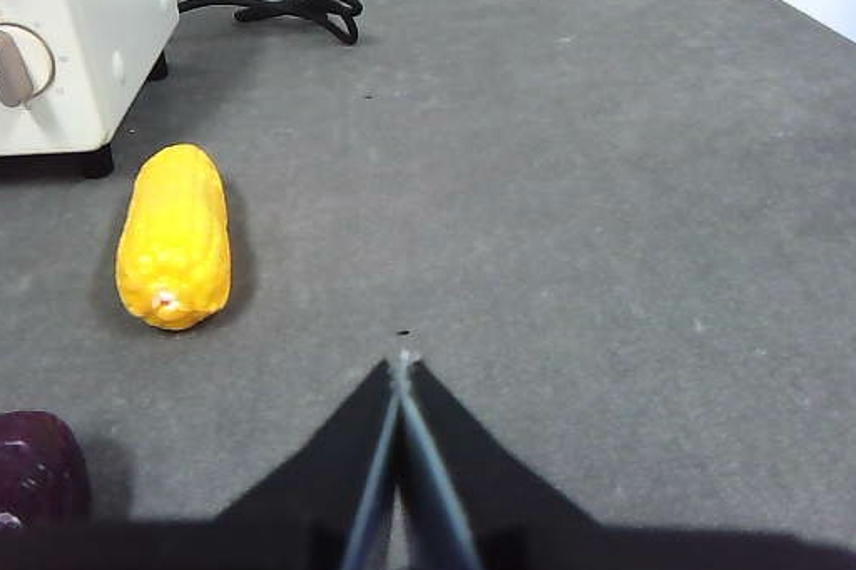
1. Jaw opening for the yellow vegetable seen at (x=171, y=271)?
Approximately 4.3 centimeters.
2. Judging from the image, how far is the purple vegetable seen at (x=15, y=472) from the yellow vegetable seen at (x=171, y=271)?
About 10.2 centimeters apart.
